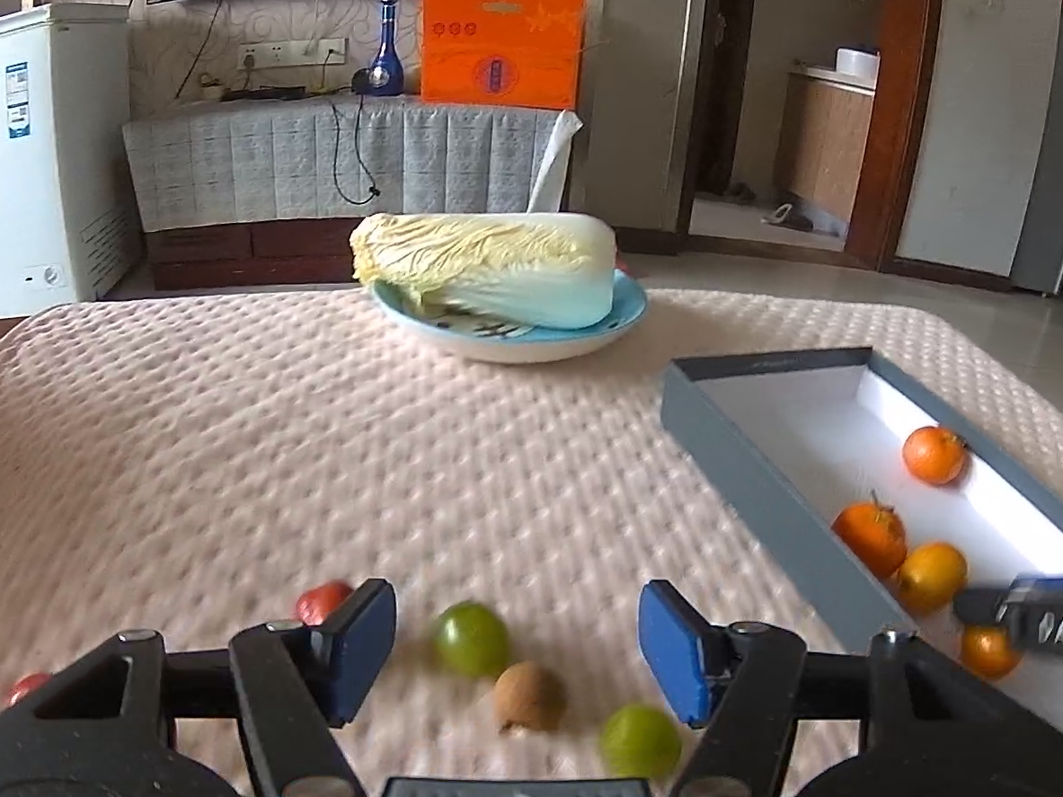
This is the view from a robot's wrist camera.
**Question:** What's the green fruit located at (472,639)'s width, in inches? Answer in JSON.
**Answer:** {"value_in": 1.1}

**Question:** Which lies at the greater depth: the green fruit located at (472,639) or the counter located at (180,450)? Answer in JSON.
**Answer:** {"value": "counter"}

